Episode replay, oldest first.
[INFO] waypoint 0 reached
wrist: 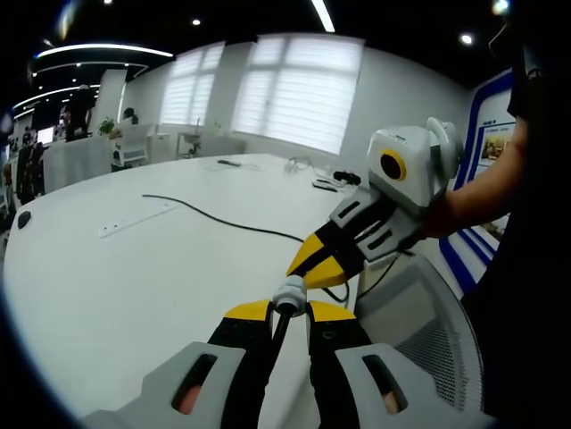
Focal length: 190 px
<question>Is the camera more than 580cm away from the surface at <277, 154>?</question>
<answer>no</answer>
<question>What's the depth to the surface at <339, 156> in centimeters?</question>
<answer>roughly 226cm</answer>
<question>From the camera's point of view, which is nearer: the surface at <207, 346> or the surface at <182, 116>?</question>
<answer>the surface at <207, 346></answer>
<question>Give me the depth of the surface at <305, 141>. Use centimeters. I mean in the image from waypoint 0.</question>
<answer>roughly 242cm</answer>
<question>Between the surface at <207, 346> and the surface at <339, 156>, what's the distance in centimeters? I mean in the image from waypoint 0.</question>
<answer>roughly 244cm</answer>
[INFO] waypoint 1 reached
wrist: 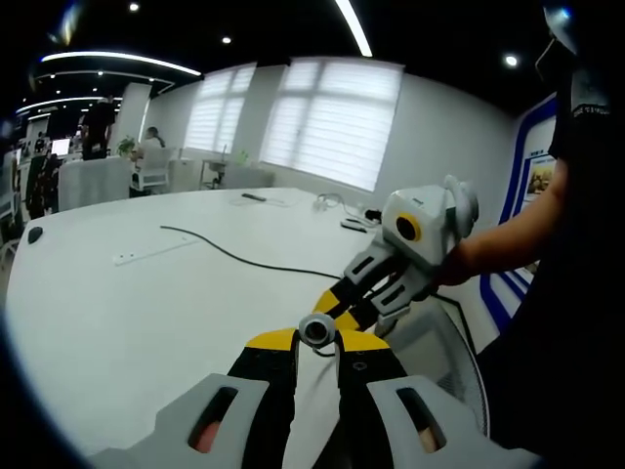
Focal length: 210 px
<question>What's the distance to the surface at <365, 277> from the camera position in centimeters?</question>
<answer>roughly 20cm</answer>
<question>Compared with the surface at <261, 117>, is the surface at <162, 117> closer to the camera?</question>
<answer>no</answer>
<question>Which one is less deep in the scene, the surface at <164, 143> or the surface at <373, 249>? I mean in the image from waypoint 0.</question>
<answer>the surface at <373, 249></answer>
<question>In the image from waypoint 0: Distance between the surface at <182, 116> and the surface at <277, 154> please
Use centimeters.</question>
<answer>roughly 251cm</answer>
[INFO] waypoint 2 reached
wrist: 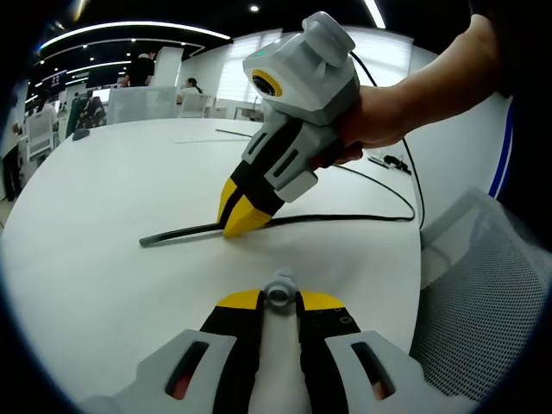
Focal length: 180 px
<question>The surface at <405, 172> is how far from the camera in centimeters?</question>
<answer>roughly 137cm</answer>
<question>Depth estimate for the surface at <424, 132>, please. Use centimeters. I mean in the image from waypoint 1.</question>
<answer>roughly 193cm</answer>
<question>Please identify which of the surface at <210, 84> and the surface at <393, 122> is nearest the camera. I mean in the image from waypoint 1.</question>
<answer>the surface at <393, 122></answer>
